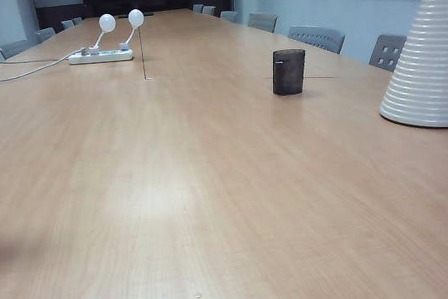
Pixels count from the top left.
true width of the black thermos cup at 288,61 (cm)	6.9
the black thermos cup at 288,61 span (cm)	10.1
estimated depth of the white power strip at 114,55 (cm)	160.2
